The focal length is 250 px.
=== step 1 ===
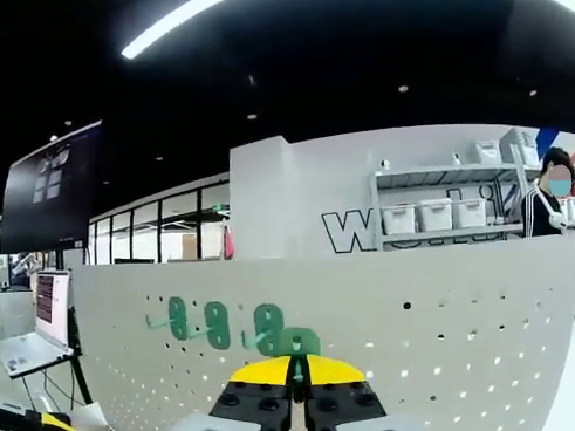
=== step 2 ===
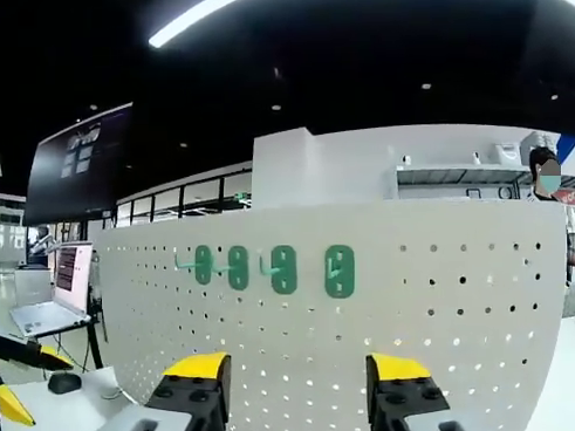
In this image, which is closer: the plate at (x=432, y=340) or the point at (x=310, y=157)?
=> That would be the plate at (x=432, y=340).
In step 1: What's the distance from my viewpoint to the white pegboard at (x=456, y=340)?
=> I'd say 0.13m.
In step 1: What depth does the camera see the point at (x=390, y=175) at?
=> The camera is 2.03m from the point at (x=390, y=175).
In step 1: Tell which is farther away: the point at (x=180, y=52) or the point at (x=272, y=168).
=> Probably the point at (x=272, y=168).
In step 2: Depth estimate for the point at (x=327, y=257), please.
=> Somewhere near 0.21m.
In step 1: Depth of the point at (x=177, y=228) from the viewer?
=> That's 4.11m.
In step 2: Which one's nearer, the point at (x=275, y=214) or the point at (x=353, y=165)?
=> I'd say the point at (x=275, y=214).
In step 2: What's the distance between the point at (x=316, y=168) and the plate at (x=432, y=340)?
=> 2.82m or so.
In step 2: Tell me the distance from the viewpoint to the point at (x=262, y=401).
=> It's 0.21m away.
